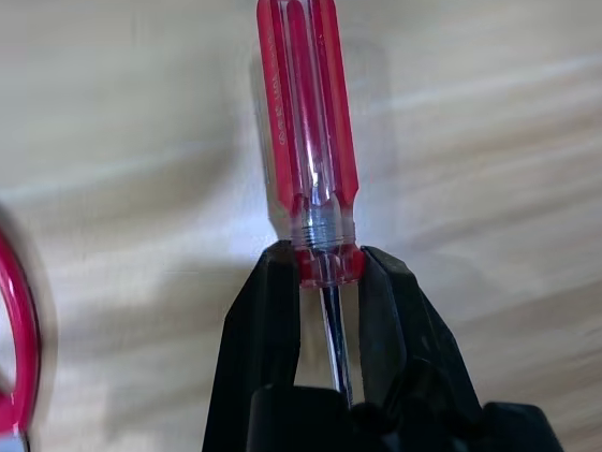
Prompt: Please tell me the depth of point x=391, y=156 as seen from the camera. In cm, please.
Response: 14.7

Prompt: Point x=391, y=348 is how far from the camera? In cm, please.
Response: 8.6

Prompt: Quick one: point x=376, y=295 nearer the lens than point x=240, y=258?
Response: yes

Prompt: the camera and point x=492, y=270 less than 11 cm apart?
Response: no

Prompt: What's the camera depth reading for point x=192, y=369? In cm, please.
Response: 13.3

